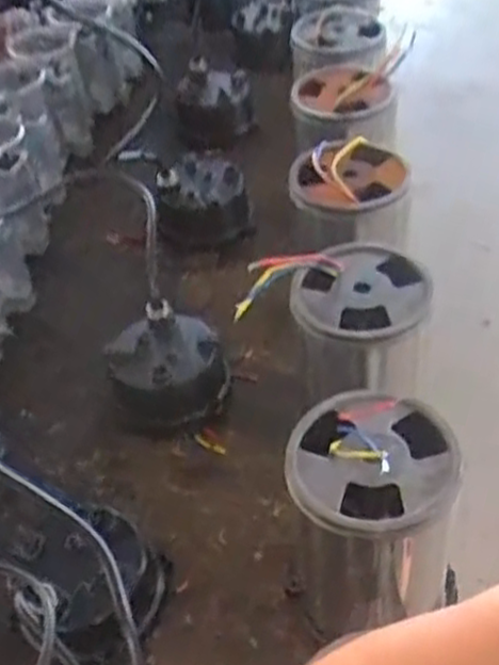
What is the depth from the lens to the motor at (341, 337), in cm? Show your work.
Opposite edges: (254, 270), (427, 271)
Real span parallel to the image plane: about 14.6 cm
Apparent span = sqrt((427 - 254)^2 + (271 - 270)^2) = 173 px
Focal length: about 790 px
Distance = focal length * real span / apparent span = 790 * 14.6 / 173 = 66.7 cm
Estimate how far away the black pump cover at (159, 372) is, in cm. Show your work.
Opposite edges: (134, 322), (204, 418)
Real span parallel to the image plane: about 12.5 cm
Apparent span = sqrt((204 - 134)^2 + (418 - 322)^2) = 119 px
Distance = focal length * real span / apparent span = 790 * 12.5 / 119 = 83.0 cm
